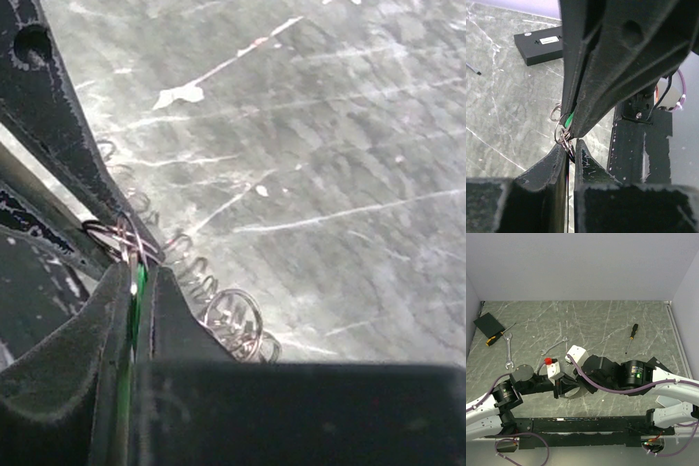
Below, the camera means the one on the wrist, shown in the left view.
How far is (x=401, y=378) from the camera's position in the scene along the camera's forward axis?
36 mm

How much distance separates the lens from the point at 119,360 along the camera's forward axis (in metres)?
0.087

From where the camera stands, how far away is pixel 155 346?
9.1 cm

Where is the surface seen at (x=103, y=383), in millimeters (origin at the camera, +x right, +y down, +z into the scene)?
(-17, 20, 78)

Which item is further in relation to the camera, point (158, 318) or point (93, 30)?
point (93, 30)

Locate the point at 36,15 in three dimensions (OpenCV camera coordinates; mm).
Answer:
(-34, -37, 98)

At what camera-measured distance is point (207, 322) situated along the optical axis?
406mm

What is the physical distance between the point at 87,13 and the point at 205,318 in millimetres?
217

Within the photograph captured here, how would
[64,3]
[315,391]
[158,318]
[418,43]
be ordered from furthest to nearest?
[418,43], [64,3], [158,318], [315,391]

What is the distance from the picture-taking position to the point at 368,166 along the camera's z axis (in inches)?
16.20

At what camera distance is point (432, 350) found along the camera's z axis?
0.427 meters

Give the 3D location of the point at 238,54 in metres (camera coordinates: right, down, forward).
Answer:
(0.003, -0.118, 0.395)

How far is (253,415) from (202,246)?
1.210ft

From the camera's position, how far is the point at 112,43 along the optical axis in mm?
384

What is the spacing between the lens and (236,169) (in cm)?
40.0

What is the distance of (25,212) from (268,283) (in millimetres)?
293

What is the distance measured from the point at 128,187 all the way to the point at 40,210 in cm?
26.5

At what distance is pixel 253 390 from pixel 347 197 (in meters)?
0.386

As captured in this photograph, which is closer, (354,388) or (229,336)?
(354,388)

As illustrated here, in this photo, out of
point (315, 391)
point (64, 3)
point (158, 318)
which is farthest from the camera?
point (64, 3)

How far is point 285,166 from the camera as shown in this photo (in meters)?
0.404

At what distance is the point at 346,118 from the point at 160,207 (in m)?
0.137

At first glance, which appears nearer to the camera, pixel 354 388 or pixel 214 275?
pixel 354 388
